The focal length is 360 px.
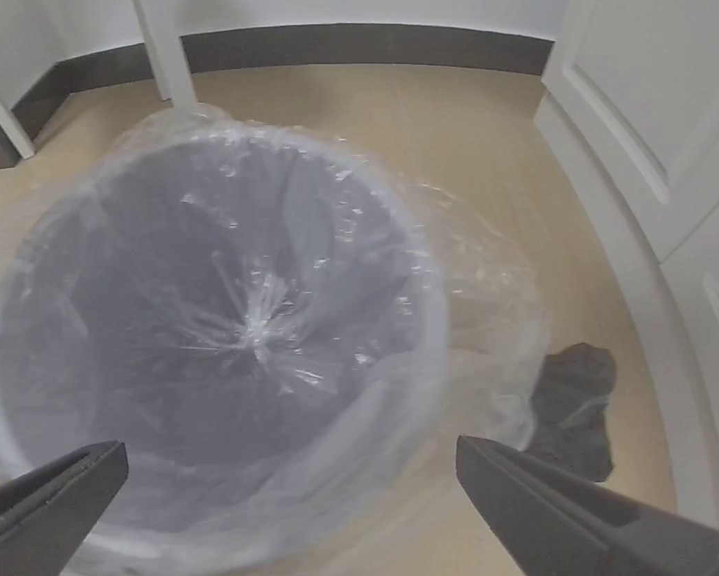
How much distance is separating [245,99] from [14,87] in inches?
20.16

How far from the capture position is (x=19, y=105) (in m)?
0.473

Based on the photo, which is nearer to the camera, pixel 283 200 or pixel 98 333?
pixel 98 333

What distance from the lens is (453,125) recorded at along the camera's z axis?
0.621 meters

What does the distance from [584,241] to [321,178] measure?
460 mm

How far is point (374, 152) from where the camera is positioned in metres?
0.564

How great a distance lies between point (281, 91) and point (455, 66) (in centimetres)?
40.8

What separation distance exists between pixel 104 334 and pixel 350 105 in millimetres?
597

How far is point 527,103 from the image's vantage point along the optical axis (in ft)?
2.265

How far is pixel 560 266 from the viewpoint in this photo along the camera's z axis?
47.8 centimetres

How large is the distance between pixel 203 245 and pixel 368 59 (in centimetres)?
67.1

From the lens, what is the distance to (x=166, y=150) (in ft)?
0.634

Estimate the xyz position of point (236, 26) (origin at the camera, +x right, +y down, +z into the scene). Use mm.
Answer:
(-238, -550, 608)

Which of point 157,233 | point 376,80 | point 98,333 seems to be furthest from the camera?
point 376,80

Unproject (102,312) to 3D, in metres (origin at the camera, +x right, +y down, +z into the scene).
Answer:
(-0.164, 0.018, 0.193)

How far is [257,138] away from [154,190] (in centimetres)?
7.8

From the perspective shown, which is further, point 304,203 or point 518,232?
point 518,232

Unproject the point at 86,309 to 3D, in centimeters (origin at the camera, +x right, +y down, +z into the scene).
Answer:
(-16.3, 1.5, 17.6)

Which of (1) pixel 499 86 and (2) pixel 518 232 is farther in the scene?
(1) pixel 499 86

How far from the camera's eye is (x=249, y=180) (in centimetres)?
23.4

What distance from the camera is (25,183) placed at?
1.573 feet

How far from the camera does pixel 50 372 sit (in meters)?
0.140

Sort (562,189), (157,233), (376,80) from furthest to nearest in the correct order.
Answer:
1. (376,80)
2. (562,189)
3. (157,233)
